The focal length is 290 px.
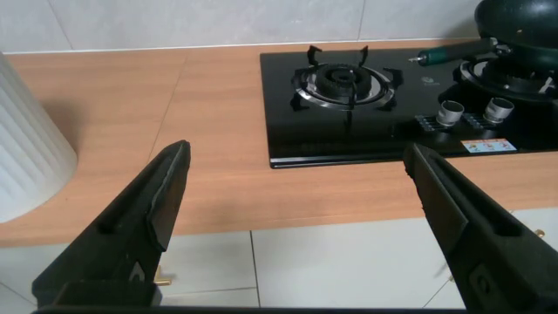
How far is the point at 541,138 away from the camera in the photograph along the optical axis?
0.519 metres

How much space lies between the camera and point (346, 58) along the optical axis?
2.380 ft

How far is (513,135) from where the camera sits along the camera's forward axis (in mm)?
526

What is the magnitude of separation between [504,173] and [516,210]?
0.075 metres

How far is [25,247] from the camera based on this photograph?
376mm

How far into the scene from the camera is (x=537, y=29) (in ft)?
2.024

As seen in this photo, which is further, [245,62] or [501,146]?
[245,62]

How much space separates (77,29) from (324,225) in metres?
0.846

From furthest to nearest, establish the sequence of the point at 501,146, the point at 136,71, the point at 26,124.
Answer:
the point at 136,71
the point at 501,146
the point at 26,124

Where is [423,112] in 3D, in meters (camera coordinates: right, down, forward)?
(0.295, -0.087, 0.576)

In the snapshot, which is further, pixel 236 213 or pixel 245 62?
pixel 245 62

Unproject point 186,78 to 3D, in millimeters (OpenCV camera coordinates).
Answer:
(-216, -181, 670)

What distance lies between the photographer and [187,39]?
81.1 cm

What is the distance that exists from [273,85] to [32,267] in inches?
21.15

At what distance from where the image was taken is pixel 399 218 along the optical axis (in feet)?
1.386

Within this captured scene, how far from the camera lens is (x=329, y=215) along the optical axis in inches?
16.43

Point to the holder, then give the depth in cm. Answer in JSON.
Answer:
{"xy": [25, 149], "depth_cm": 35.5}

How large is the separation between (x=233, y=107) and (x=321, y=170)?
9.27 inches
